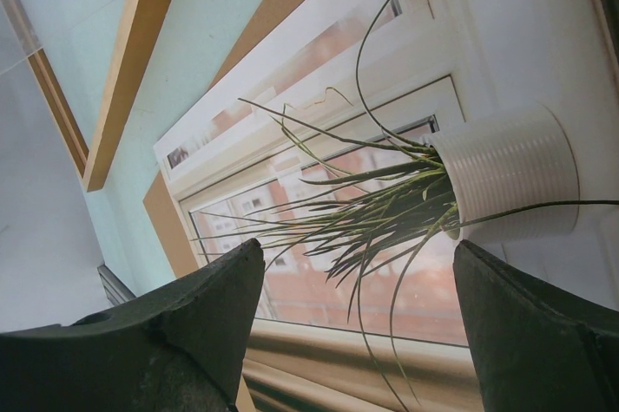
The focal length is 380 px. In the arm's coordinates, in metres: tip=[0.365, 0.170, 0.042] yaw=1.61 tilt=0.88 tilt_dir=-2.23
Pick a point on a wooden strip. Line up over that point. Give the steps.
Wooden strip: pixel (133, 48)
Spot straight below the gripper: (404, 223)
Offset right in the image ≈ -0.247 m
Offset up in the image ≈ 0.077 m
Image right, in the arm's axes = (cos(yaw), sin(yaw)) = (cos(1.61), sin(1.61)) = (-0.039, 0.999)
Image up, in the arm's axes = (-sin(yaw), cos(yaw)) = (-0.999, -0.039)
Move = offset right × image right + offset up × image up = -0.247 × (-0.039, 0.999) + 0.077 × (-0.999, -0.039) = (-0.067, -0.250) m
Target = tip + move = (0.365, 0.170) + (-0.067, -0.250) = (0.298, -0.080) m
Distance to move = √((-0.067)² + (-0.250)²) = 0.259 m
Lined up already (within 0.02 m)? 0.259 ≥ 0.02, so no
